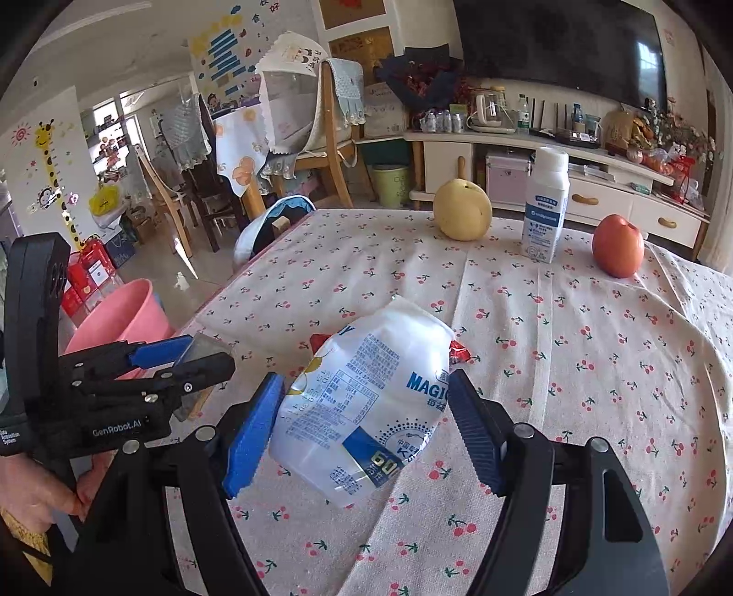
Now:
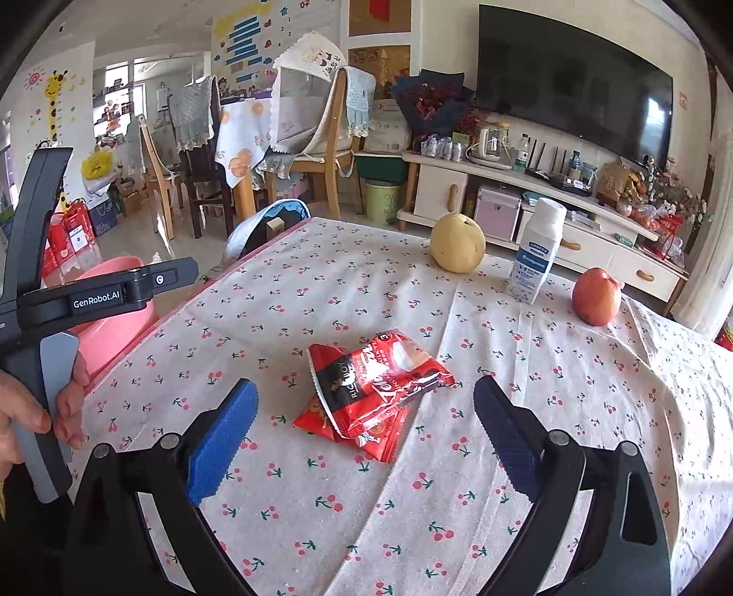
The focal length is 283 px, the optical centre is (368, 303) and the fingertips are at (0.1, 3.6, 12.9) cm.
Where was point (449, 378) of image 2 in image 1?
[463, 354]
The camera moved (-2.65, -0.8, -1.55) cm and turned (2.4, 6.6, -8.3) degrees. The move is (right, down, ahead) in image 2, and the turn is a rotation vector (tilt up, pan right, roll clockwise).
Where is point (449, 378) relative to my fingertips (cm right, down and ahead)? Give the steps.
Same point in image 1: (463, 354)
Lens distortion: small
With the camera's turn undone = (463, 354) rotated by (-2.4, -6.6, 8.3) degrees = (420, 375)
Disparity in x = 420 - 449 = -29 px
Pixels from centre = 420 - 368 = 52 px
Depth = (focal length · move right - pixels from centre · move ahead) / disparity = (283 · (-2.65) - 52 · (-1.55)) / (-29) = (-749.95 - (-80.6)) / (-29) = -669.35 / (-29) = 23.1 cm
Right of the camera ≈ 7.0 cm
Down from the camera ≈ 6.5 cm
Offset = (right, down, depth) - fingertips = (7.0, 6.5, 23.1) - (0.1, 3.6, 12.9) = (6.9, 2.9, 10.2) cm
Would the fingertips close on that exact spot? no
